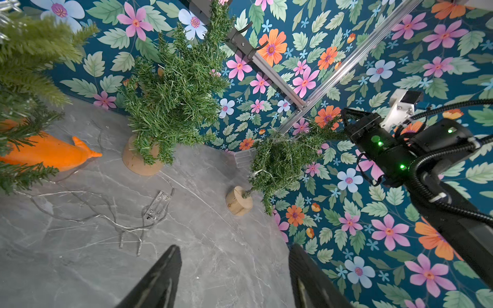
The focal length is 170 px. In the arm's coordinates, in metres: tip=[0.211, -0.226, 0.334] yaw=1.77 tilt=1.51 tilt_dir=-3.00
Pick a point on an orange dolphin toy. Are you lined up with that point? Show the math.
Orange dolphin toy: at (52, 152)
Where the gripper would land, going straight down: below the image
Offset right in the image ≈ -0.214 m
Offset up in the image ≈ 0.221 m
Image right, in the arm's axes = (cos(yaw), sin(yaw)) = (cos(1.77), sin(1.77)) = (-0.198, 0.980)
Image up, in the arm's axes = (-sin(yaw), cos(yaw)) = (-0.980, -0.198)
Move = offset right × image right + offset up × image up = -0.214 × (-0.198, 0.980) + 0.221 × (-0.980, -0.198) = (-0.174, -0.253) m
Target = tip + move = (0.211, -0.226) + (-0.174, -0.253) = (0.037, -0.479) m
Length of the move = √((-0.174)² + (-0.253)²) = 0.307 m
Lined up (within 0.02 m)? 0.307 ≥ 0.02, so no
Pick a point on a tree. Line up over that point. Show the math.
Tree: at (172, 104)
Where the gripper would land, going straight down: below the image
Offset right in the image ≈ -0.094 m
Offset up in the image ≈ 0.274 m
Image right, in the arm's axes = (cos(yaw), sin(yaw)) = (cos(1.77), sin(1.77)) = (-0.198, 0.980)
Image up, in the arm's axes = (-sin(yaw), cos(yaw)) = (-0.980, -0.198)
Move = offset right × image right + offset up × image up = -0.094 × (-0.198, 0.980) + 0.274 × (-0.980, -0.198) = (-0.250, -0.146) m
Target = tip + move = (0.211, -0.226) + (-0.250, -0.146) = (-0.039, -0.372) m
Length of the move = √((-0.250)² + (-0.146)²) = 0.290 m
Lined up already (within 0.02 m)? 0.290 ≥ 0.02, so no
